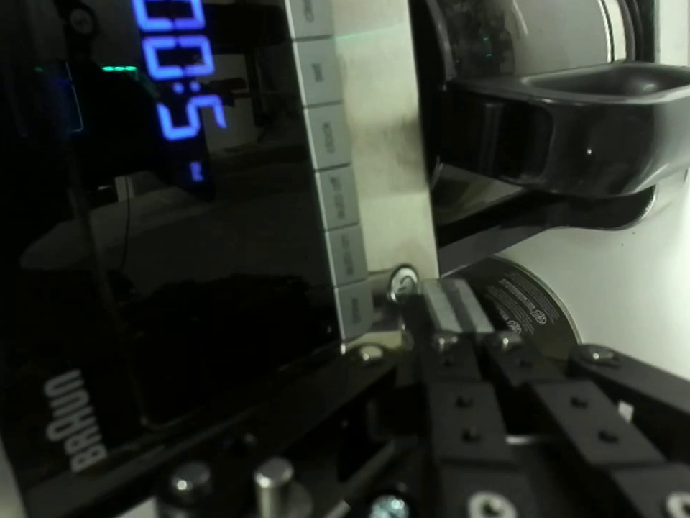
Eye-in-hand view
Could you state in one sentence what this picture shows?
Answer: The picture shows a robotic gripper positioned at the control panel of a Braun coffee maker.
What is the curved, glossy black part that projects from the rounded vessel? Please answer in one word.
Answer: Handle
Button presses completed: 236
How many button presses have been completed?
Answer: A total of 236 button presses have been completed.
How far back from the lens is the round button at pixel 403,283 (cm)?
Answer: 16.2
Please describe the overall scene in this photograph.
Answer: A Braun coffee maker is seen in close-up and turned on its side in the frame, with a glossy black panel, a lit blue digital display and a row of rectangular buttons. A carafe with a black handle sits beside the panel. The dark metal linkages of a gripper reach in from the bottom, with the gripper's tip close to a small round button.
